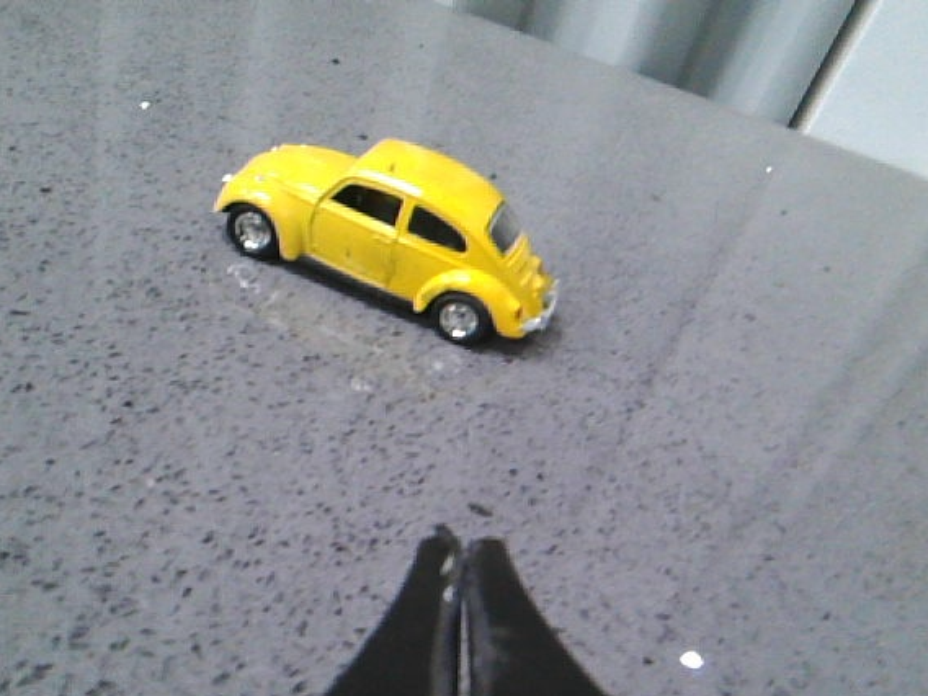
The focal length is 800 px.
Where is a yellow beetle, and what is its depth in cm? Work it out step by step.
Position in the image: (401, 216)
Edge pixels: (248, 163), (555, 293)
Apparent size = sqrt((555 - 248)**2 + (293 - 163)**2) = 333 px
Physical size ~ 10.5 cm
Depth = focal length * physical size / apparent size = 800 * 10.5 / 333 = 25.2 cm
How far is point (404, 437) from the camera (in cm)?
20.9
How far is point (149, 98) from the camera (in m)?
0.320
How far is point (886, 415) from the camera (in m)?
0.298
